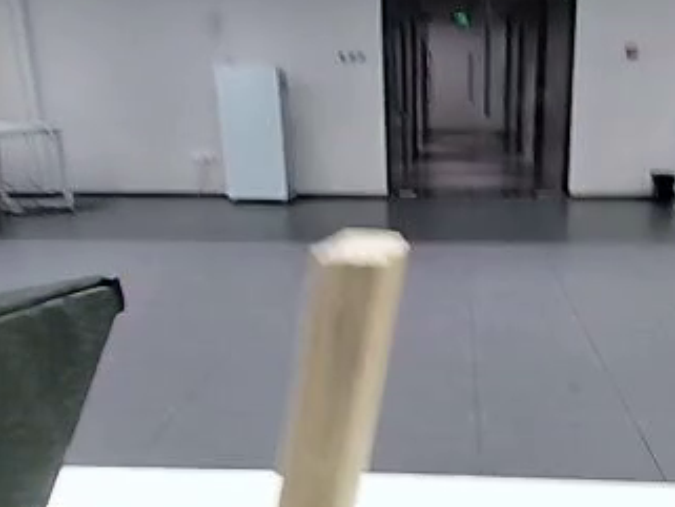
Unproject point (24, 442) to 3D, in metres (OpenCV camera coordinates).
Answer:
(-0.036, 0.022, 0.082)

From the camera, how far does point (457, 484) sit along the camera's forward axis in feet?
1.454

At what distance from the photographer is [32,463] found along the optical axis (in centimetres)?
8.3

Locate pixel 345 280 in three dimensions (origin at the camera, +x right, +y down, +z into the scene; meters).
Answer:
(0.002, 0.007, 0.165)

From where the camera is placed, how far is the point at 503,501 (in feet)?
1.378

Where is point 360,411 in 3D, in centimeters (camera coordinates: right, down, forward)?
(0.7, 4.3, 17.3)

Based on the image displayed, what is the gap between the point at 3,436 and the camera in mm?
78

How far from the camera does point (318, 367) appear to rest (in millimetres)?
169

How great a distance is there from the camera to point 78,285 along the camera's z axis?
94 mm

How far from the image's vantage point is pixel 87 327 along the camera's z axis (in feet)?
0.310

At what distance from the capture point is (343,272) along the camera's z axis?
0.539 feet

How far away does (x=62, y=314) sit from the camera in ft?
0.293
